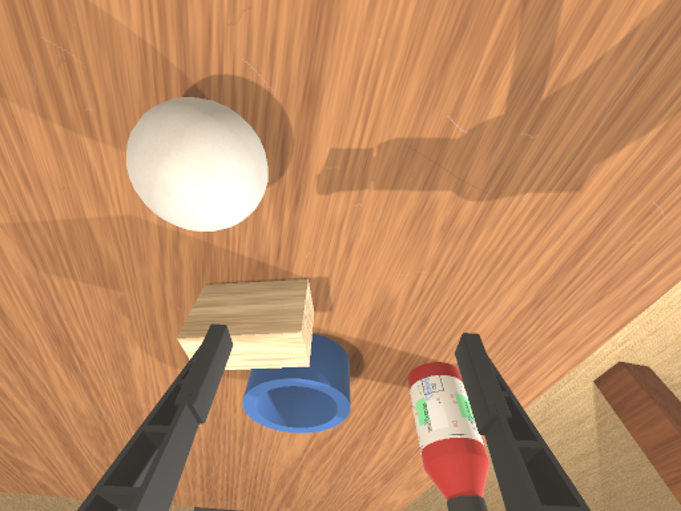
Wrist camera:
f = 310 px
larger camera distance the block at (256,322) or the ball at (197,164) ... The block
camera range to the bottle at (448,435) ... 26 cm
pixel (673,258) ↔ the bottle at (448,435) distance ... 23 cm
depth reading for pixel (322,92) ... 17 cm
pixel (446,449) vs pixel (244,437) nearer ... Pixel (446,449)
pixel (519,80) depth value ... 17 cm
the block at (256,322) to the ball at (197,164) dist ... 12 cm
